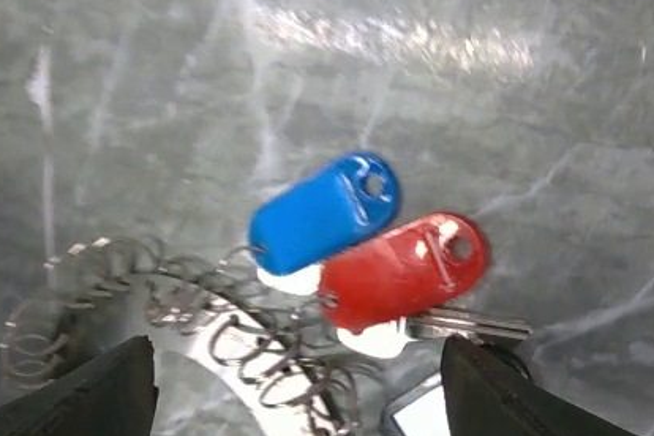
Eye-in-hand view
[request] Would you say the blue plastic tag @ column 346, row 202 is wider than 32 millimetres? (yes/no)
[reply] No
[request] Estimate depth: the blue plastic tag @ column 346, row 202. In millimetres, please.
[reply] 161
